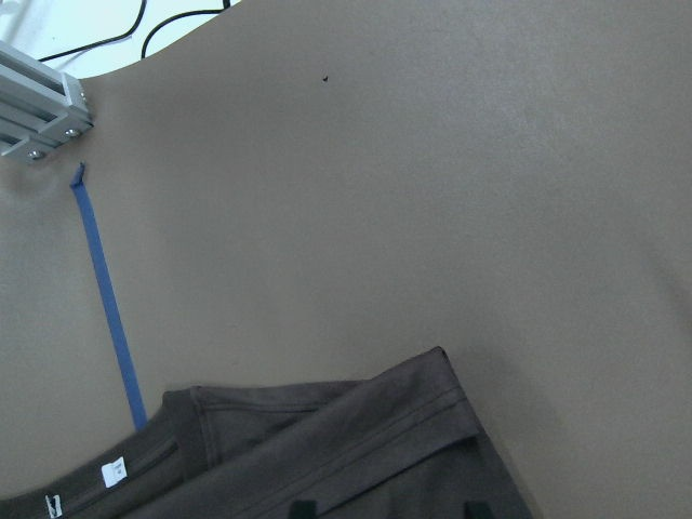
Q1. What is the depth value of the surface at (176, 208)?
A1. 32.1cm

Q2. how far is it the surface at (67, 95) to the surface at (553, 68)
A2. 30.2cm

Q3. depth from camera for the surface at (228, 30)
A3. 32.6cm

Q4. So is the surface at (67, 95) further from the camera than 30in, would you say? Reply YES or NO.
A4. NO

